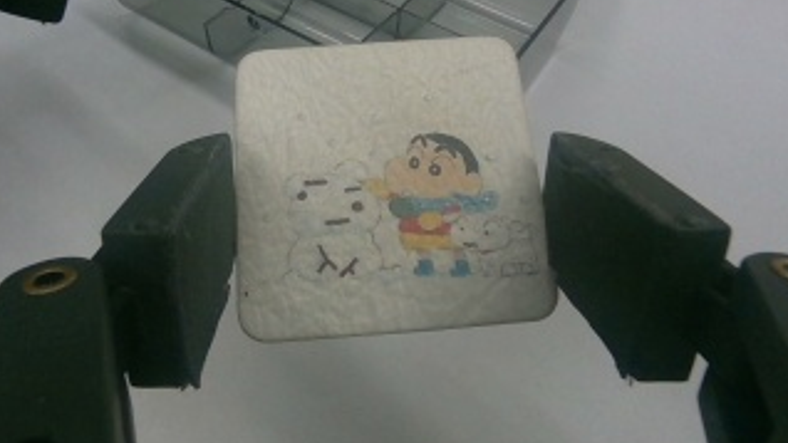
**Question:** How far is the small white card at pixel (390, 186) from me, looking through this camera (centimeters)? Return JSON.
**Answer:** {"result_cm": 8.9}

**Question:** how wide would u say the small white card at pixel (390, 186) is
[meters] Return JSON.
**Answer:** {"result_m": 0.050}

